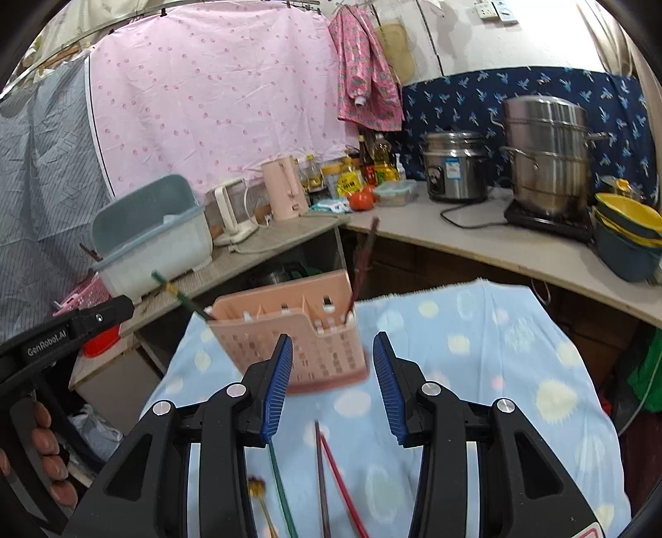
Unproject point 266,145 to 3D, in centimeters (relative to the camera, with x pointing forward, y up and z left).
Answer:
(96.4, 56.8, 28.1)

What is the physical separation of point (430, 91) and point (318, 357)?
46.17 inches

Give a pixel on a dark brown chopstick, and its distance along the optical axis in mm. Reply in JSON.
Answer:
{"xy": [364, 261], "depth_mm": 298}

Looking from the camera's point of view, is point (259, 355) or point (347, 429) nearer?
point (347, 429)

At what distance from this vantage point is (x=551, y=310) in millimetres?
451

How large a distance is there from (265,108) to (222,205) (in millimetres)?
507

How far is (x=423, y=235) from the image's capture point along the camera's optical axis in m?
0.646

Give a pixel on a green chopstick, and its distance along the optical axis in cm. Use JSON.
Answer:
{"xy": [180, 296], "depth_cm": 25.6}

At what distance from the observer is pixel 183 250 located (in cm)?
65.5

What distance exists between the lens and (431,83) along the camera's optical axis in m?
0.828

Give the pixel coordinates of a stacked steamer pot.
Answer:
[546, 157]

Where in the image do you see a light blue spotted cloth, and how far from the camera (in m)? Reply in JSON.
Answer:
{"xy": [476, 344], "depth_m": 0.325}

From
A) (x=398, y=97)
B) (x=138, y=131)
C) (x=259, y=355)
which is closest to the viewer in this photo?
(x=259, y=355)

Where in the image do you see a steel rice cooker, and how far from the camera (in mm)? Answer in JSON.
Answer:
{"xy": [455, 166], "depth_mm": 733}

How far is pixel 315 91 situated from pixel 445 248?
1022 millimetres

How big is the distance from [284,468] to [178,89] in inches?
45.20

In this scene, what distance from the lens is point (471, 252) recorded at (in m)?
0.523

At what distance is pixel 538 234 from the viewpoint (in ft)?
1.681

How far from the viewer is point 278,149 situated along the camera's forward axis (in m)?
1.005

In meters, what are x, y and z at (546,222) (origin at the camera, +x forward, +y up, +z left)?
(0.483, 0.146, -0.555)

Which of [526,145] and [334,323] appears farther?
[526,145]

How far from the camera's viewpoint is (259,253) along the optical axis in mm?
720
